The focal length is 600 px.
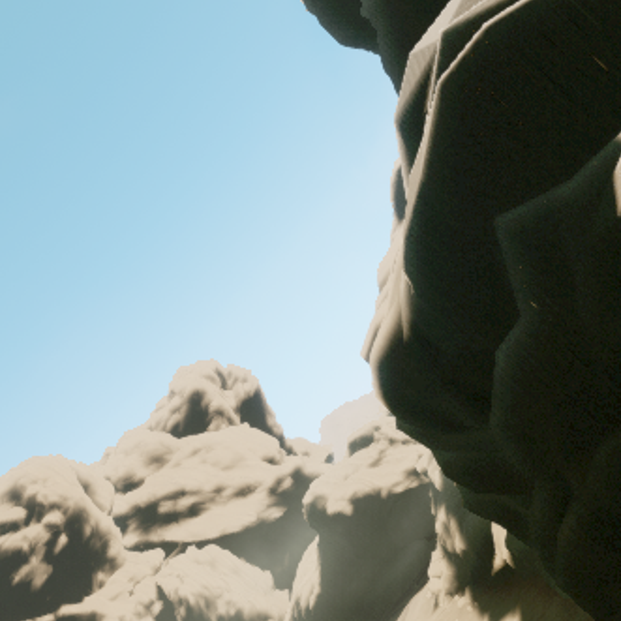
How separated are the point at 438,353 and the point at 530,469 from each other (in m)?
1.68

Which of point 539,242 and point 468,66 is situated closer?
point 539,242

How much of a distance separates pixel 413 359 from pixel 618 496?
107 inches

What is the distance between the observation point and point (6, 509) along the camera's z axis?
71.2 meters

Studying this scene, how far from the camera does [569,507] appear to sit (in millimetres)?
3760

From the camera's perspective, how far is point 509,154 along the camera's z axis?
3.96m

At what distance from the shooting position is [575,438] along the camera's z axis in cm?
366

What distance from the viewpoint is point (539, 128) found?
151 inches

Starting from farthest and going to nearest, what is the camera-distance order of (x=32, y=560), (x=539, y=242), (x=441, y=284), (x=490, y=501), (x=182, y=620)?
(x=32, y=560) > (x=182, y=620) > (x=490, y=501) > (x=441, y=284) > (x=539, y=242)

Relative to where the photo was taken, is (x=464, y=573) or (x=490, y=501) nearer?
(x=490, y=501)

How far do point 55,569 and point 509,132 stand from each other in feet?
239

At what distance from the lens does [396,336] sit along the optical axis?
593 cm

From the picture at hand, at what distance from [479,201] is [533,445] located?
1.76 metres

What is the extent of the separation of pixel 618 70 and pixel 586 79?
0.18m

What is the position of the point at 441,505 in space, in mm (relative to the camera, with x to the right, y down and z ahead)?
(8342, 12351, 35707)

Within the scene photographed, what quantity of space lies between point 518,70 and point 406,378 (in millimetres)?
3119

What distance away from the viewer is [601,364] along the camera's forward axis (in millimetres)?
3473

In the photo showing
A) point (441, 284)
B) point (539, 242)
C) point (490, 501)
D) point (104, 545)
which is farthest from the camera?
point (104, 545)

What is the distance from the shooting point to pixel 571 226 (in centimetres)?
312

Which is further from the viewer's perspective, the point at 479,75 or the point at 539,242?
the point at 479,75

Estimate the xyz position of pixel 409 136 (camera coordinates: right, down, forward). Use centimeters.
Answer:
(88, -143, 519)

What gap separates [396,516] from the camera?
162 feet

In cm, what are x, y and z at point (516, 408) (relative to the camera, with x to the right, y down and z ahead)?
(144, 68, 392)
